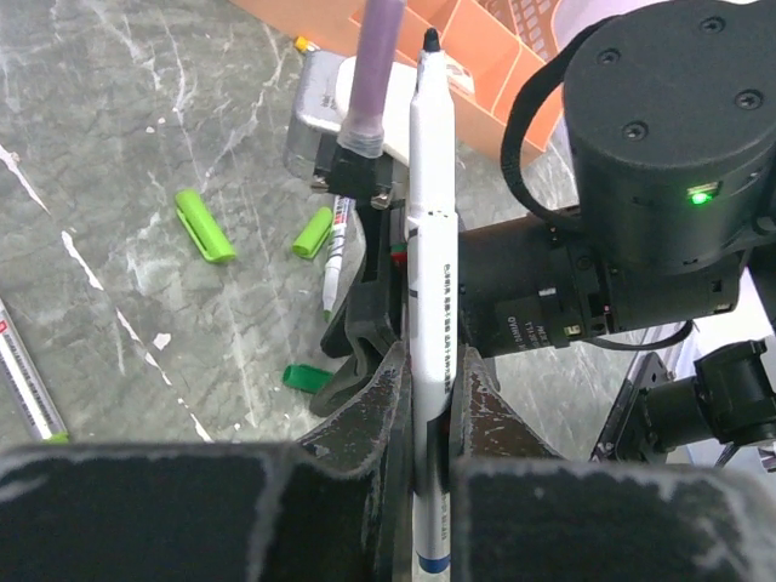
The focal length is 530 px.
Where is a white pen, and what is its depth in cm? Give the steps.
Position in the image: (432, 218)
Edge pixels: (409, 301), (457, 300)
Apparent span = √((457 − 409)² + (301 − 300)²) = 48 px
True span ≈ 1.0 cm
Depth = focal length × true span / apparent span = 530 × 1.0 / 48 = 11.0 cm
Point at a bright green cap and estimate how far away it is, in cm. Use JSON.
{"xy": [309, 241], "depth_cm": 31.8}
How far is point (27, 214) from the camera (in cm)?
22.6
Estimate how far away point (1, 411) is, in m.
0.194
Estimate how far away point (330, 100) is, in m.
0.150
